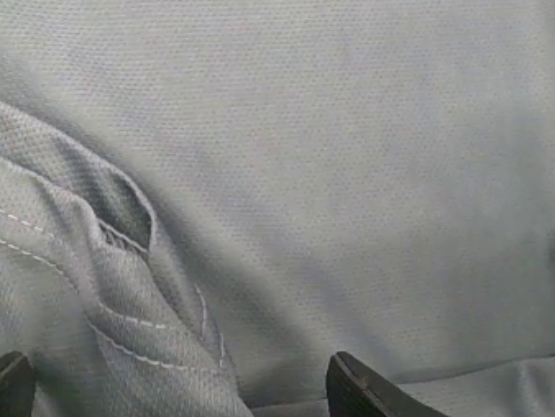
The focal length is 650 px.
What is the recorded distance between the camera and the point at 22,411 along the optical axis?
13.3 centimetres

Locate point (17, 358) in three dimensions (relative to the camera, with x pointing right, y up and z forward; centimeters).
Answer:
(-5.8, -3.3, 13.4)

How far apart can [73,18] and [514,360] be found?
0.146 m

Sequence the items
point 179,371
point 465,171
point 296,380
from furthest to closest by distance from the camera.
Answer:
point 465,171 > point 296,380 > point 179,371

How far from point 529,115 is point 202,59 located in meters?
0.092

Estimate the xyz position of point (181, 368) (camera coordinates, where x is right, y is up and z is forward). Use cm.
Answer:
(-2.1, -3.5, 13.8)

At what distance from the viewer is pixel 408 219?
6.91 inches

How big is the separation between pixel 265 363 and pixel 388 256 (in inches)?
1.69

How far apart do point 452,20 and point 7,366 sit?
0.481 ft

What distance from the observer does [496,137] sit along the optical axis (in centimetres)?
18.6

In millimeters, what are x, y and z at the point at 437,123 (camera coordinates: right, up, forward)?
(42, 22, 182)

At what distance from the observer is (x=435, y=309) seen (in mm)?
174

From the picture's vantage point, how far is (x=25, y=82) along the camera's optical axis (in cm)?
15.4

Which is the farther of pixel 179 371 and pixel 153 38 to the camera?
pixel 153 38

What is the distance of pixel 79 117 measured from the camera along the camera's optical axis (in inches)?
6.15

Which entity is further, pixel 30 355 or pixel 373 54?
pixel 373 54

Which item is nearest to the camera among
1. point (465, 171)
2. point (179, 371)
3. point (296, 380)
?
point (179, 371)

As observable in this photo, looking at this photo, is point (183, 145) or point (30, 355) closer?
point (30, 355)

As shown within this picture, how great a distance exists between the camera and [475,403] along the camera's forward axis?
173 mm

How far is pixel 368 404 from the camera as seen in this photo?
0.115 m

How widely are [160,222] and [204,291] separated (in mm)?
21

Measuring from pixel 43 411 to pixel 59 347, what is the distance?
0.016m

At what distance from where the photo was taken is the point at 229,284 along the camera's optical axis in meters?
0.160
